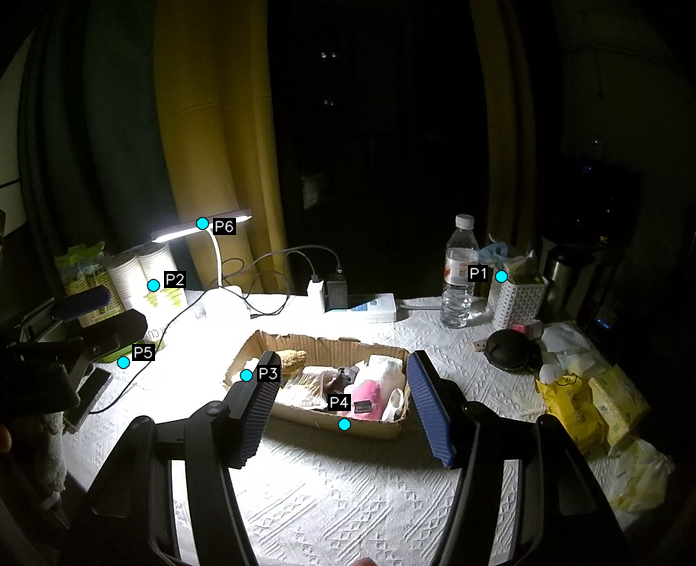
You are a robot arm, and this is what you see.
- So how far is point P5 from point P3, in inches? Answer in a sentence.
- Between point P5 and point P3, the distance is 13.6 in.
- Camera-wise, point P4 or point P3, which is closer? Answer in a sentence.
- Of point P3 and point P4, the one nearer the lens is point P4.
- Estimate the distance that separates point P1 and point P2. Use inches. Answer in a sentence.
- The distance separating point P1 and point P2 is roughly 27.7 in.
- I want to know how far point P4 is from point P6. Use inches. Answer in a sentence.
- In the real scene, point P4 and point P6 are separated by 13.3 in, point to point.
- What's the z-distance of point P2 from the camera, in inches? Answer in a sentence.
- Point P2 appears at a camera distance of 17.5 in.
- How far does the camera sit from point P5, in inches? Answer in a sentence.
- Point P5 appears at a camera distance of 17.0 in.
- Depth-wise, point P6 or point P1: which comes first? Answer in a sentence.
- Looking at point P6 and point P1, the camera sits closer to point P6.
